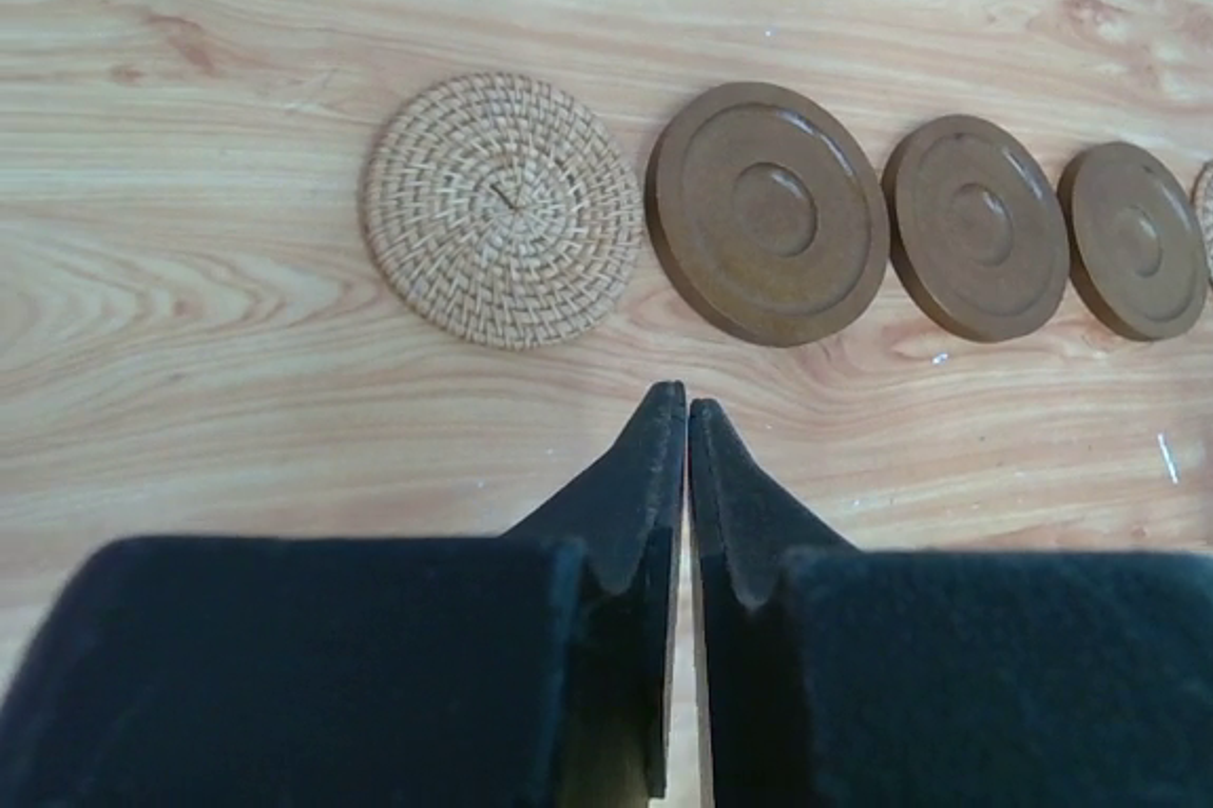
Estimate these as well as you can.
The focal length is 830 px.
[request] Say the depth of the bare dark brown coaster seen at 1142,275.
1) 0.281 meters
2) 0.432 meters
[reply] 2)
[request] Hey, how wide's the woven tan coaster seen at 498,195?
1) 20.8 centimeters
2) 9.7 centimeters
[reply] 2)
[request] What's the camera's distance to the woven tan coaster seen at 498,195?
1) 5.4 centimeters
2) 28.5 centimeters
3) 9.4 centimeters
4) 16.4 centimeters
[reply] 2)
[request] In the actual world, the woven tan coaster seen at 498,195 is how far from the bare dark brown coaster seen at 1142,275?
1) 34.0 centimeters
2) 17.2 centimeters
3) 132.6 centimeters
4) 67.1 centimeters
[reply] 1)
